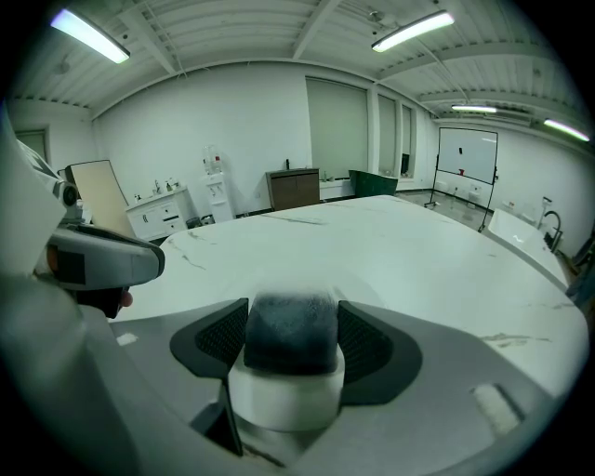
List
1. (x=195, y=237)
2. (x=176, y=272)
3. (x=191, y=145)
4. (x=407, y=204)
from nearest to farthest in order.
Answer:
(x=176, y=272) → (x=195, y=237) → (x=407, y=204) → (x=191, y=145)

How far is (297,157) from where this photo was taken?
90.79 inches

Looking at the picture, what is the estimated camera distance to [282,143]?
2.128 meters

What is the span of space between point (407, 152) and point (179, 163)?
5537mm

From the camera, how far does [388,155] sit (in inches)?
119.82

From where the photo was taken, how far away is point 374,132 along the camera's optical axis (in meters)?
2.532

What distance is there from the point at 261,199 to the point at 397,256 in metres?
2.475

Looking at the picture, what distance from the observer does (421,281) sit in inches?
5.07

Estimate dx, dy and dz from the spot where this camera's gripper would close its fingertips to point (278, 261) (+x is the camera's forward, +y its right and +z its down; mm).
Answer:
(90, -20, -13)

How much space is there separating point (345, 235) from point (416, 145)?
5054 millimetres

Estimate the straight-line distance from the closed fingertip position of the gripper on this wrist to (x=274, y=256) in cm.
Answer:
10.7

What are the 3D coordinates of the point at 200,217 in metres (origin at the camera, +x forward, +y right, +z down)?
(2.226, -1.735, -0.302)

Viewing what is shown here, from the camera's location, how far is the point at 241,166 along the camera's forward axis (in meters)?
2.102

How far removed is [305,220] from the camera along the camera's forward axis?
0.305 meters

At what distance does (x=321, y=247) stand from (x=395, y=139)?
4.522 m

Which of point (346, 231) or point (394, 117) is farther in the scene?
point (394, 117)

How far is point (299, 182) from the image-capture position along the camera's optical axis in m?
2.037

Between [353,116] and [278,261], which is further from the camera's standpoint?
[353,116]

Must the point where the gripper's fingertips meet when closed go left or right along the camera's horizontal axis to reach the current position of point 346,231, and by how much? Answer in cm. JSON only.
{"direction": "right", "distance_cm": 9.8}

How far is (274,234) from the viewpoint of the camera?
0.858ft

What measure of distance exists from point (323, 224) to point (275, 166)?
2.323 meters

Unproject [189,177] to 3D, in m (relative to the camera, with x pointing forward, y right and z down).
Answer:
(1.893, -1.780, -0.938)

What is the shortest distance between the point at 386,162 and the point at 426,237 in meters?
4.076

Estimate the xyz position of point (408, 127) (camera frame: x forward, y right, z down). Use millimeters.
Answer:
(2848, 3243, -3089)

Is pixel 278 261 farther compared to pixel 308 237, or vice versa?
pixel 308 237

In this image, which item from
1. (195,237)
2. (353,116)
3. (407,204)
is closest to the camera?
(195,237)
